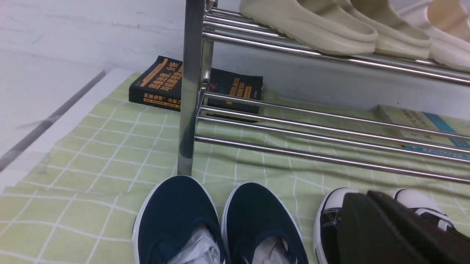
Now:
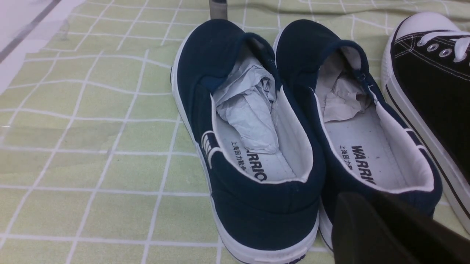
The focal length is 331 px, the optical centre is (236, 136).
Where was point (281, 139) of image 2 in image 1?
out of view
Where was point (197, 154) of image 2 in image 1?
out of view
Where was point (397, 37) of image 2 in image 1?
[325, 207]
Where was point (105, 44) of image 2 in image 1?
[80, 181]
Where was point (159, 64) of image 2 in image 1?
[125, 210]
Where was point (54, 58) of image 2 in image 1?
[30, 193]
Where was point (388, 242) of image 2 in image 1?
on the gripper
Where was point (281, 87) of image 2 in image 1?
[224, 260]
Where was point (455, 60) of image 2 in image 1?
hidden
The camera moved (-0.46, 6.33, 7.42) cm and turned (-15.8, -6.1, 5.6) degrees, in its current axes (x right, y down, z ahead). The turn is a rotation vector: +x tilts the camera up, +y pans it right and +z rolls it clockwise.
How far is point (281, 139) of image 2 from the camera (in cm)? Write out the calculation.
Match in image 1: out of view, so can't triangulate
Depth by eye ≈ 25.3 cm
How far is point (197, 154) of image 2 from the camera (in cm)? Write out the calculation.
Match in image 1: out of view, so can't triangulate
Depth by eye ≈ 28.1 cm
